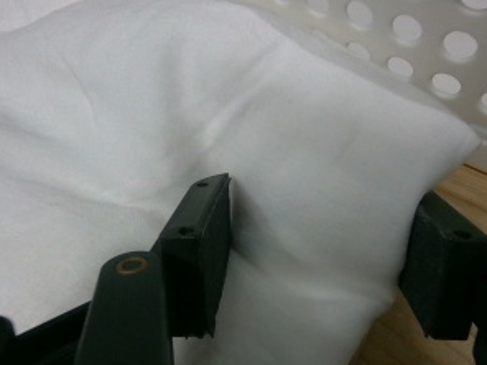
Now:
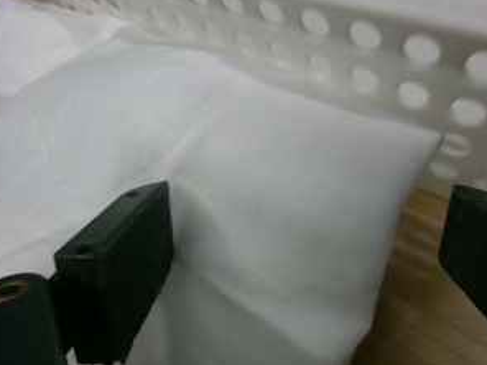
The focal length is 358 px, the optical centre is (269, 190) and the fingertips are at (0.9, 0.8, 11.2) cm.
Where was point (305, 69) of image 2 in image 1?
[342, 21]
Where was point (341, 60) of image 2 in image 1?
[382, 6]
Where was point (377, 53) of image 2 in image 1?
out of view
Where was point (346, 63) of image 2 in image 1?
[388, 10]
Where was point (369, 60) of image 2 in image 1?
[416, 5]
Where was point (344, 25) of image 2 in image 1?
out of view
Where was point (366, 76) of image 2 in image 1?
[409, 25]
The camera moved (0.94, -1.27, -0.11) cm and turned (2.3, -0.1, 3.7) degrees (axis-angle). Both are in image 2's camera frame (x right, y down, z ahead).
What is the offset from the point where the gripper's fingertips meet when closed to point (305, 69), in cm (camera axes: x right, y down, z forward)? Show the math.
In image 1: (342, 21)
Lens distortion: small
Corrected for the turn = (342, 21) rotated by (-2.3, 0.1, -3.7) degrees = (331, 34)
Parallax in y = 34 - 69 = -35 px
Pixels from centre = 34 - 190 = -156 px
Depth = (focal length * move down - pixels from centre * move ahead) / parallax = (358 * (-1.27) - (-156) * (-0.11)) / (-35) = (-454.66 - 17.16) / (-35) = -471.82 / (-35) = 13.5 cm
Right of the camera = (x - centre x) * depth / focal length = (305 - 269) * 13.5 / 358 = 1.4 cm
Down from the camera = (y - centre y) * depth / focal length = (69 - 190) * 13.5 / 358 = -4.6 cm
From the fingertips = (right, down, depth) - fingertips = (1.4, -4.6, 13.5) - (0.9, 0.8, 11.2) = (0.5, -5.4, 2.3) cm
If I closed now, would that point be between the fingertips? no
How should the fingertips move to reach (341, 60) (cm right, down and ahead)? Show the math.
In image 1: (382, 6)
Lens distortion: small
Corrected for the turn = (382, 6) rotated by (-2.3, 0.1, -3.7) degrees = (369, 17)
Parallax in y = 17 - 60 = -43 px
Pixels from centre = 17 - 190 = -173 px
Depth = (focal length * move down - pixels from centre * move ahead) / parallax = (358 * (-1.27) - (-173) * (-0.11)) / (-43) = (-454.66 - 19.03) / (-43) = -473.69 / (-43) = 11.0 cm
Right of the camera = (x - centre x) * depth / focal length = (341 - 269) * 11.0 / 358 = 2.2 cm
Down from the camera = (y - centre y) * depth / focal length = (60 - 190) * 11.0 / 358 = -4.0 cm
From the fingertips = (right, down, depth) - fingertips = (2.2, -4.0, 11.0) - (0.9, 0.8, 11.2) = (1.3, -4.8, -0.2) cm
If I closed now, would that point be between the fingertips? no
